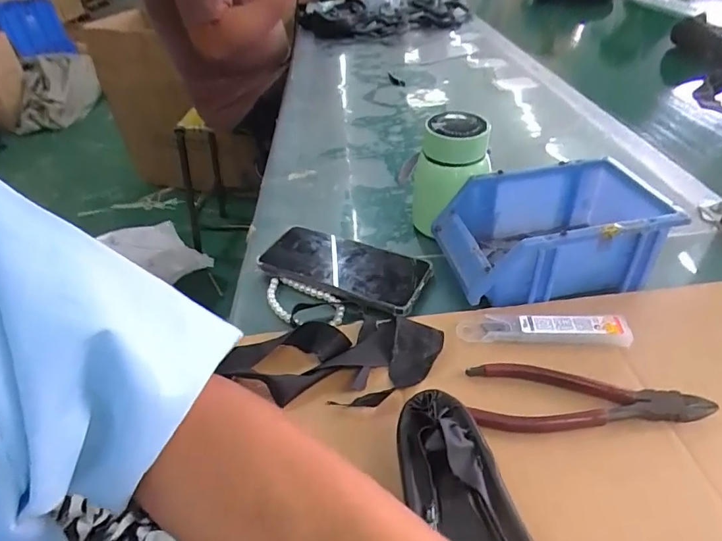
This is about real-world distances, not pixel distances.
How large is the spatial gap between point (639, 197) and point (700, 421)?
267mm

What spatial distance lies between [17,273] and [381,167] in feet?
1.854

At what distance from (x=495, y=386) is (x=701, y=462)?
128 millimetres

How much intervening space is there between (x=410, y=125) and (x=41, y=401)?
0.765 m

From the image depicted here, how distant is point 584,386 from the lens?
12.83 inches

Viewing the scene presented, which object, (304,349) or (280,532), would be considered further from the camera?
(304,349)

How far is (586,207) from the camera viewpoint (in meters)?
0.499

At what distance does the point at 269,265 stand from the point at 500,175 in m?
0.248

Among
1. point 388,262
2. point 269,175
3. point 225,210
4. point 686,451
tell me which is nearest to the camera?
point 686,451

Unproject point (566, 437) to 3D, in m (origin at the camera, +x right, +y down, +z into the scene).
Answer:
(0.134, 0.110, 0.307)

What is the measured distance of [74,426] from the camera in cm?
18.0

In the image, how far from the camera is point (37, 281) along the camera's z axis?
16.2 centimetres

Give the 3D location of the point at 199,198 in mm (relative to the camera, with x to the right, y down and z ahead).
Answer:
(-867, -386, 2449)

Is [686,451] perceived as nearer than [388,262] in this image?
Yes

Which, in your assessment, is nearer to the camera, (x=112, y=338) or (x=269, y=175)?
(x=112, y=338)

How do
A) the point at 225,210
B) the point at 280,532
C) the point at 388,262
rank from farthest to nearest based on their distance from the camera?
the point at 225,210, the point at 388,262, the point at 280,532

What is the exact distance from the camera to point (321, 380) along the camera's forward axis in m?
0.344

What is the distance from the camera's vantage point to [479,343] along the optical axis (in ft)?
1.214

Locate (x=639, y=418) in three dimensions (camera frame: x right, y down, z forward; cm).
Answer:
(18.2, 9.7, 30.9)

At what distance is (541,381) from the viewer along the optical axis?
1.104ft

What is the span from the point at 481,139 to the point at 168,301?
34.6cm

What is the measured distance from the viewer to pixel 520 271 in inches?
15.41

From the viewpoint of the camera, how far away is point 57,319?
162 mm
